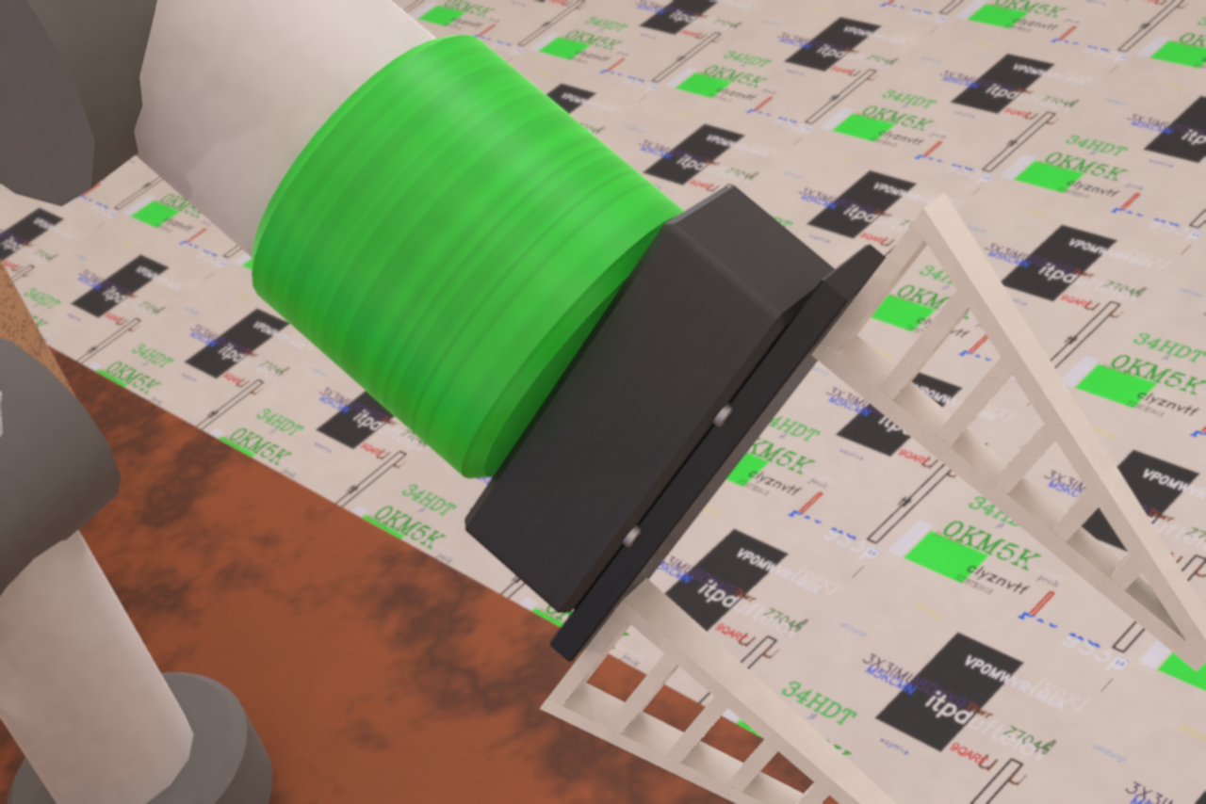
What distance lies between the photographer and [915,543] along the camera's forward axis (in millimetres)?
1702

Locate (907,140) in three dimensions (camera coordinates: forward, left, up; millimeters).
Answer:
(2179, -325, 279)

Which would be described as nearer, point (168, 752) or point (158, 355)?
point (168, 752)

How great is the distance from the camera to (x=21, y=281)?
2458 mm

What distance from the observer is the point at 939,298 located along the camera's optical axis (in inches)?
76.81

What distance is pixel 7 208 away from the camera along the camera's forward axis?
8.580 feet

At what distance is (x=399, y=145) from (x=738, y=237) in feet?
0.208

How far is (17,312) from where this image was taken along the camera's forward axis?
934mm

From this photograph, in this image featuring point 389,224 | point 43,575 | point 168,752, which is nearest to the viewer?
point 389,224

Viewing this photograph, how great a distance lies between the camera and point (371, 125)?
36.9 centimetres

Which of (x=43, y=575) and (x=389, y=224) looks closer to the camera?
(x=389, y=224)

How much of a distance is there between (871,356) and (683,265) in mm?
39

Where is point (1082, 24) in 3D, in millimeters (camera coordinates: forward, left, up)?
(2267, -532, 419)

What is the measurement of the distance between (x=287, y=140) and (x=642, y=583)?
0.369 ft

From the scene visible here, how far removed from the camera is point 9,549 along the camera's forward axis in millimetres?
670

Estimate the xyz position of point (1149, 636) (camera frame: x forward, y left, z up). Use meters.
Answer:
(1.556, -0.417, -0.179)

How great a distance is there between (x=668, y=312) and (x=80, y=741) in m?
0.437

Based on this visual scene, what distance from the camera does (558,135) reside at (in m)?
0.379

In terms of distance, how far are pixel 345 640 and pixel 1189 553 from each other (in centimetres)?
95.4

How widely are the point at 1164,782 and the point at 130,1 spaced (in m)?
1.226

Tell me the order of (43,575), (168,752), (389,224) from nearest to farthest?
1. (389,224)
2. (43,575)
3. (168,752)

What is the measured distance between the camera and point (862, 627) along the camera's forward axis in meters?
1.644
